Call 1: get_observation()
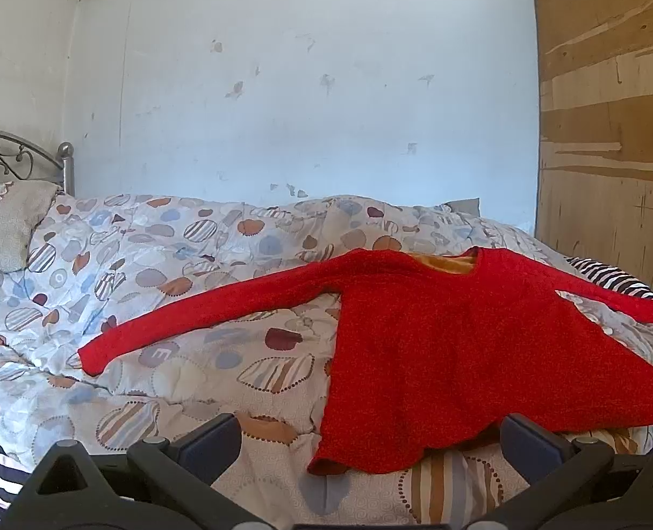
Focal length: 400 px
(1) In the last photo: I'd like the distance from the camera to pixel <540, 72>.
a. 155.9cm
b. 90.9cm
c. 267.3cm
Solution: a. 155.9cm
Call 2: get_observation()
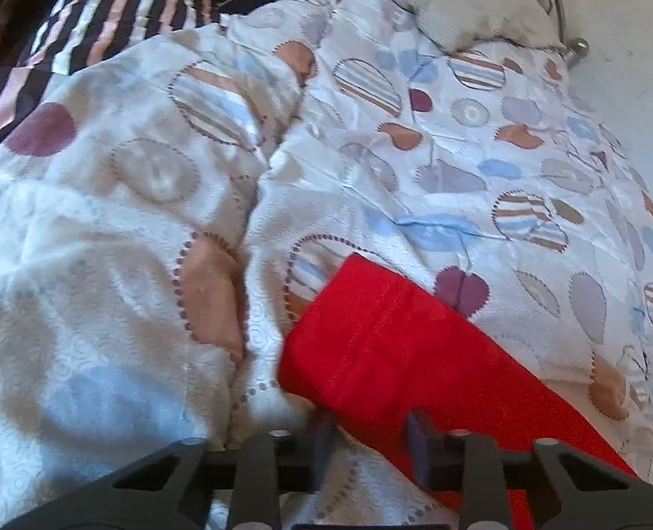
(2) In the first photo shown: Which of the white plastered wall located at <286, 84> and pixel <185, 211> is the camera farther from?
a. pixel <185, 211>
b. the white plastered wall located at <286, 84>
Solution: b. the white plastered wall located at <286, 84>
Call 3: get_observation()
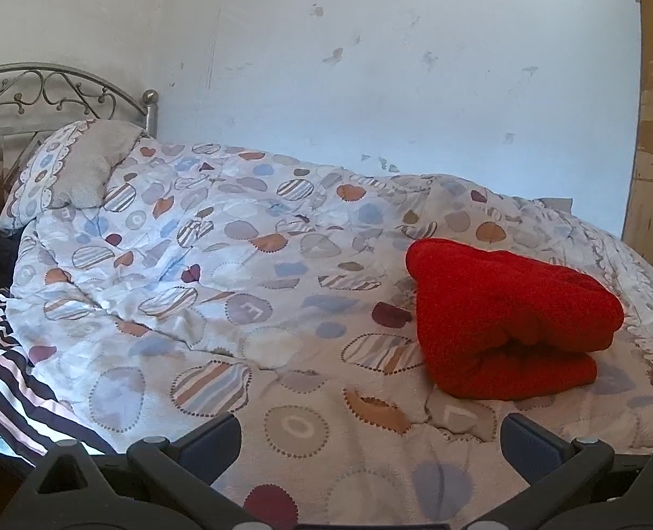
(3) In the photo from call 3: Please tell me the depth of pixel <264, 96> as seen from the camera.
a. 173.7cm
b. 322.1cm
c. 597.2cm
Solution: a. 173.7cm
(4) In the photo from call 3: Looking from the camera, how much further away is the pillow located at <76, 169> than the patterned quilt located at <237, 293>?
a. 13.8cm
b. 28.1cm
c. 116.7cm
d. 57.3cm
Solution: b. 28.1cm
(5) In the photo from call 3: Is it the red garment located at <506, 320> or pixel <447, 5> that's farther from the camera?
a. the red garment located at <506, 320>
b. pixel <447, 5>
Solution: b. pixel <447, 5>
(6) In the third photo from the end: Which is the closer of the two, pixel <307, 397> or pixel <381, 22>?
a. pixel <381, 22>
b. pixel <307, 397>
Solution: b. pixel <307, 397>
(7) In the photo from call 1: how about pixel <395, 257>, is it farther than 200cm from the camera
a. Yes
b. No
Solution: b. No
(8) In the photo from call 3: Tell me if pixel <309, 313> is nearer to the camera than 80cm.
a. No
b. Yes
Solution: b. Yes
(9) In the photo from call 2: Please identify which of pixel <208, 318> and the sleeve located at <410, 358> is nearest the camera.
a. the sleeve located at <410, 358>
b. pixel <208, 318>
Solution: b. pixel <208, 318>
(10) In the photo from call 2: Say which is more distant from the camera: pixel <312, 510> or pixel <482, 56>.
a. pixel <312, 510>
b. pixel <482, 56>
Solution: b. pixel <482, 56>
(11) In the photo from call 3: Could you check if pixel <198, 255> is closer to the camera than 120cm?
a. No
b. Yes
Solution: b. Yes
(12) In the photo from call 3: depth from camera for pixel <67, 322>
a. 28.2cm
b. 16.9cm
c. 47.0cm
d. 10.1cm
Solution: c. 47.0cm
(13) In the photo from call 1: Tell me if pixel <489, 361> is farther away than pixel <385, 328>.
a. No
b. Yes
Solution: a. No
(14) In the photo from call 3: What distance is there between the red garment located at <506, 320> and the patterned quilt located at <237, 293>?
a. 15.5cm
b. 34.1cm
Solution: b. 34.1cm
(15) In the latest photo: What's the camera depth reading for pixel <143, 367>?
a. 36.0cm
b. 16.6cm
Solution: a. 36.0cm
